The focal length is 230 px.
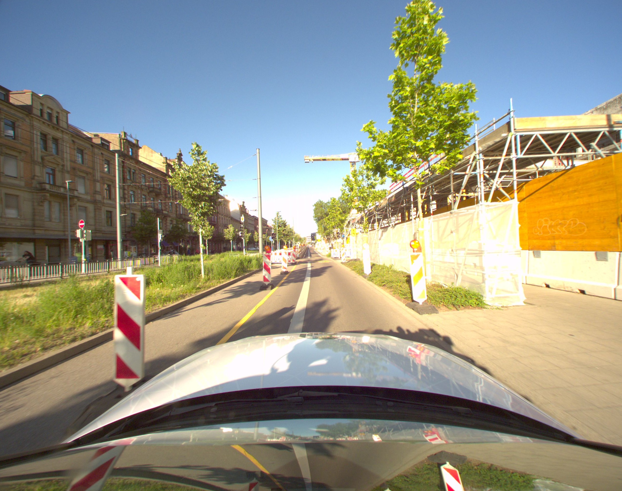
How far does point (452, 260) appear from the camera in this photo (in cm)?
628

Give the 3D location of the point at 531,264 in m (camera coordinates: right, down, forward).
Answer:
(6.32, 0.58, 6.79)

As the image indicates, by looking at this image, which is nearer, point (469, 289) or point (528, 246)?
point (469, 289)

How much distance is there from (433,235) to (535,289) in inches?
109

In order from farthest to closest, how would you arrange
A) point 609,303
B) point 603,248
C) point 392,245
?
1. point 392,245
2. point 603,248
3. point 609,303

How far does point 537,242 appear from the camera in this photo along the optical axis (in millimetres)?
6623

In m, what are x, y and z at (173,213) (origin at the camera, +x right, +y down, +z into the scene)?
(-30.58, -6.47, 50.26)

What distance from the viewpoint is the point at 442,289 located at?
574cm

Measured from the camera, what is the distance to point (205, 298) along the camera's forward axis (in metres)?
6.93

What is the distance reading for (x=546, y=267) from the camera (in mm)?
6384

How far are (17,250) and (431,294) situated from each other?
37.4 m

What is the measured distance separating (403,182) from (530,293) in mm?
4429

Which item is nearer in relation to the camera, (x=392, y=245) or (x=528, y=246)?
(x=528, y=246)

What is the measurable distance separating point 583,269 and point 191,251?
6313cm

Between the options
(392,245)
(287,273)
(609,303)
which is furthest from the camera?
(287,273)

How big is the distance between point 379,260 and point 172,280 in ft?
33.8

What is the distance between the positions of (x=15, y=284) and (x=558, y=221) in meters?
21.5

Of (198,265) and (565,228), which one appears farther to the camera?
(198,265)

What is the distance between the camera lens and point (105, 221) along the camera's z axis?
1335 inches

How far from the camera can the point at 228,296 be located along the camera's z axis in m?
7.04

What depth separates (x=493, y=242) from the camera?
5.39 meters

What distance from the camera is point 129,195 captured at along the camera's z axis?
3885cm

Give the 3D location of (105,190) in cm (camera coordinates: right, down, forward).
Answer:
(-3095, -784, 3441)
